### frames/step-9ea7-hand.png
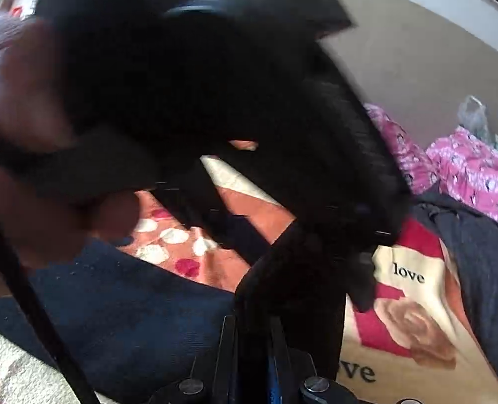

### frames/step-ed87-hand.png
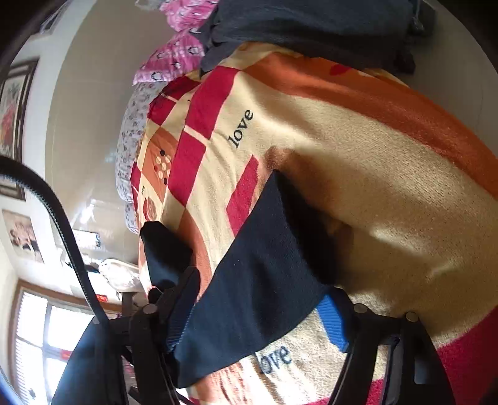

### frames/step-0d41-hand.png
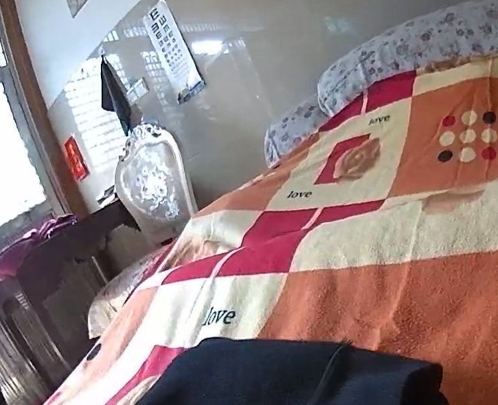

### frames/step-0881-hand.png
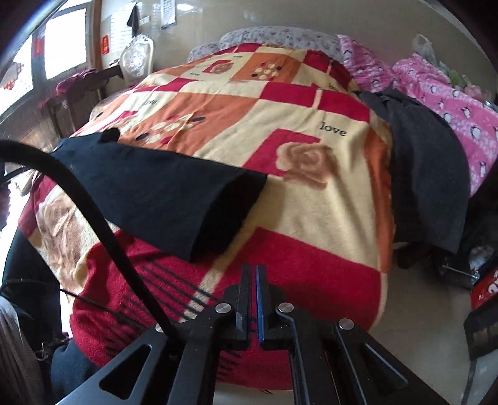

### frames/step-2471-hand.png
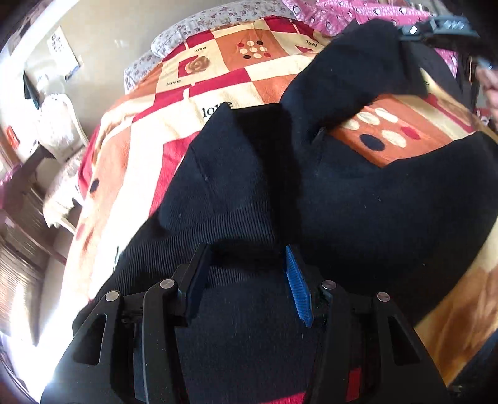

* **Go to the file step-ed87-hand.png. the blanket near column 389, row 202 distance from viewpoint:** 8.1 centimetres.
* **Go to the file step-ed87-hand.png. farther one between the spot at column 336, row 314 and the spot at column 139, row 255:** The spot at column 139, row 255.
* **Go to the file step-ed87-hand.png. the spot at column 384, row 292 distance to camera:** 7.6 centimetres.
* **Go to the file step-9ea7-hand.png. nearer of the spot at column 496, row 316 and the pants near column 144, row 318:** The pants near column 144, row 318.
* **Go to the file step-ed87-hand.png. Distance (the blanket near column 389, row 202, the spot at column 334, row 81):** 13.2 centimetres.
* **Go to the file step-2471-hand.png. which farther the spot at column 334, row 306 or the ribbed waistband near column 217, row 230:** The ribbed waistband near column 217, row 230.
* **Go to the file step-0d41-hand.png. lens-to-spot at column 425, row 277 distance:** 29.1 centimetres.
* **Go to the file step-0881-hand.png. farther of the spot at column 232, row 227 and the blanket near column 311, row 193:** The blanket near column 311, row 193.
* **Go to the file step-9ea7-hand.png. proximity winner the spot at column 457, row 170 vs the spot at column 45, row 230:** The spot at column 45, row 230.
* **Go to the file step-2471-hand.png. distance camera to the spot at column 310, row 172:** 15.4 centimetres.
